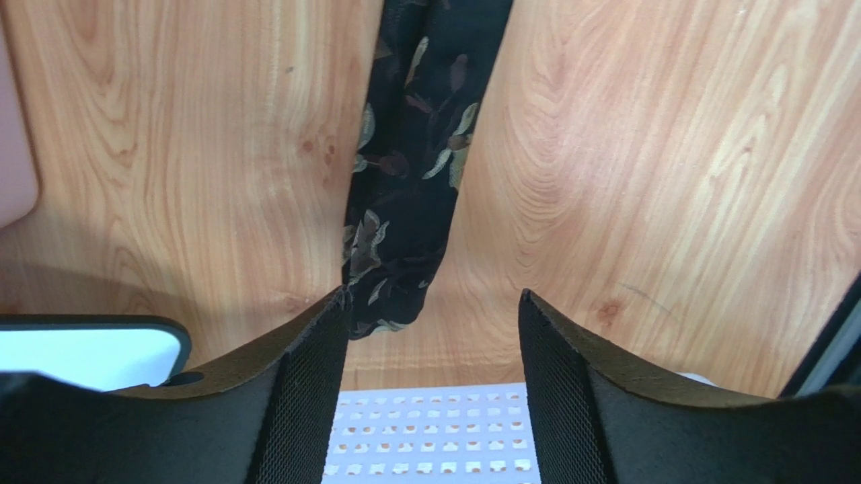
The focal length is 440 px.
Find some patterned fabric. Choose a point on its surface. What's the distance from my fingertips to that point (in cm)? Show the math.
Where the fingertips would meet: pixel (434, 302), depth ≈ 14.9 cm
Patterned fabric: pixel (440, 34), depth ≈ 17.4 cm
Forward = object depth − fingertip depth = 17.4 − 14.9 = 2.5 cm
Right of the fingertips ≈ 0.2 cm
Down from the fingertips ≈ -10.4 cm
Straight-line distance = √(forward² + right² + down²) = √(2.5² + 0.2² + (-10.4)²) = 10.7 cm
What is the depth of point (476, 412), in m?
0.23
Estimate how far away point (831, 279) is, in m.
0.22
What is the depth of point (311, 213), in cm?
22.1
